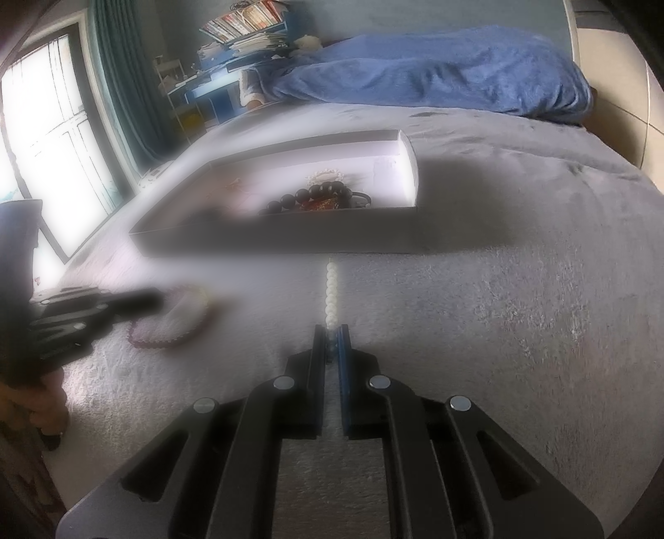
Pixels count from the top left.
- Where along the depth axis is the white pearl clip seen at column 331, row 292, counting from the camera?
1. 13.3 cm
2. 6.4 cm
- 1.
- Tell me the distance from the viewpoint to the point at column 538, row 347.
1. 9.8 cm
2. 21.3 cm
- 1.
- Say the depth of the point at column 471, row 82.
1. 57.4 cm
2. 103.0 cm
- 1.
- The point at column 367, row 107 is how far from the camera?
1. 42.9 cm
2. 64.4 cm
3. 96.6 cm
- 2.
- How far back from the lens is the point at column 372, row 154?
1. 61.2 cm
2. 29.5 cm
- 2.
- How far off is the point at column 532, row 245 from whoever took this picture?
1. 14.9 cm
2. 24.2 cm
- 1.
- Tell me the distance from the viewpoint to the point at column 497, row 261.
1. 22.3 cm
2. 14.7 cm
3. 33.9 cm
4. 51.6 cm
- 2.
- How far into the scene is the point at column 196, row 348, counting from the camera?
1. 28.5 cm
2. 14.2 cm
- 2.
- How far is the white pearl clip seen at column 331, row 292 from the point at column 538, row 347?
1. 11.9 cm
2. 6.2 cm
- 1.
